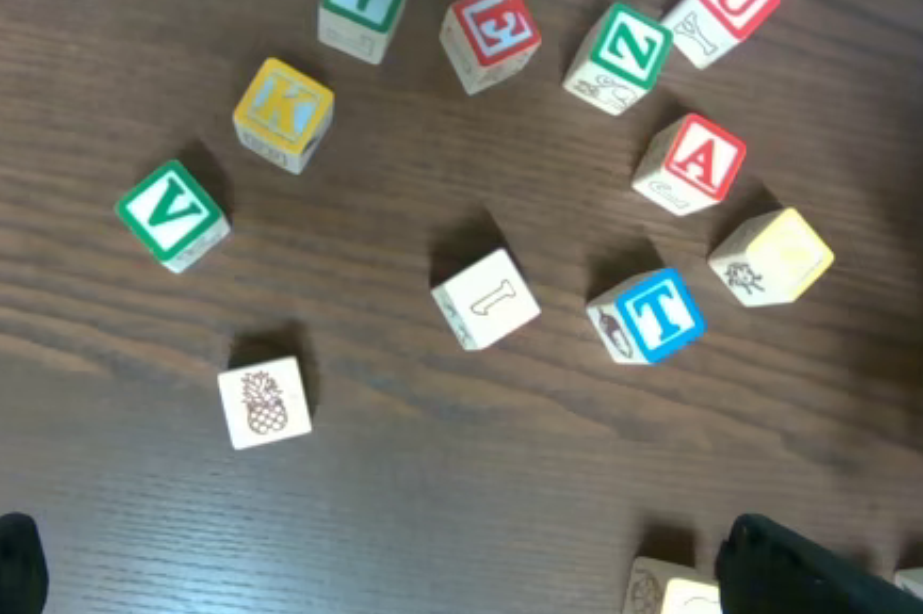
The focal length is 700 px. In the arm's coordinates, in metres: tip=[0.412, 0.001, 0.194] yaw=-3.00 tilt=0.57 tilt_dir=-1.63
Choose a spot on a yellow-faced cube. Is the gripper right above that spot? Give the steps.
Yellow-faced cube: at (282, 116)
Where the gripper would land: (314, 437)
Error right in the picture ≈ -0.015 m
Error up in the picture ≈ 0.127 m
Picture right, in the arm's axes = (cos(yaw), sin(yaw)) = (cos(-3.00), sin(-3.00)) = (-0.990, -0.141)
Picture up, in the arm's axes = (-sin(yaw), cos(yaw)) = (0.141, -0.990)
Move = error right × picture right + error up × picture up = -0.015 × (-0.990, -0.141) + 0.127 × (0.141, -0.990) = (0.033, -0.124) m
New position = tip + move = (0.412, 0.001) + (0.033, -0.124) = (0.445, -0.123) m
Length of the move = √(0.033² + (-0.124)²) = 0.128 m
Lined up (within 0.02 m)? 0.128 ≥ 0.02, so no
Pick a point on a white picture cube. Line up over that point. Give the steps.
White picture cube: at (487, 301)
Where the gripper would land: (314, 437)
Error right in the picture ≈ 0.067 m
Error up in the picture ≈ 0.056 m
Picture right, in the arm's axes = (cos(yaw), sin(yaw)) = (cos(-3.00), sin(-3.00)) = (-0.990, -0.141)
Picture up, in the arm's axes = (-sin(yaw), cos(yaw)) = (0.141, -0.990)
Move = error right × picture right + error up × picture up = 0.067 × (-0.990, -0.141) + 0.056 × (0.141, -0.990) = (-0.058, -0.065) m
New position = tip + move = (0.412, 0.001) + (-0.058, -0.065) = (0.354, -0.064) m
Length of the move = √((-0.058)² + (-0.065)²) = 0.087 m
Lined up before the move (within 0.02 m)? 0.087 ≥ 0.02, so no
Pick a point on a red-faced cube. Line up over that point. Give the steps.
Red-faced cube: at (491, 35)
Where the gripper would land: (314, 437)
Error right in the picture ≈ 0.068 m
Error up in the picture ≈ 0.165 m
Picture right, in the arm's axes = (cos(yaw), sin(yaw)) = (cos(-3.00), sin(-3.00)) = (-0.990, -0.141)
Picture up, in the arm's axes = (-sin(yaw), cos(yaw)) = (0.141, -0.990)
Move = error right × picture right + error up × picture up = 0.068 × (-0.990, -0.141) + 0.165 × (0.141, -0.990) = (-0.044, -0.173) m
New position = tip + move = (0.412, 0.001) + (-0.044, -0.173) = (0.368, -0.172) m
Length of the move = √((-0.044)² + (-0.173)²) = 0.179 m
Lined up before the move (within 0.02 m)? 0.179 ≥ 0.02, so no
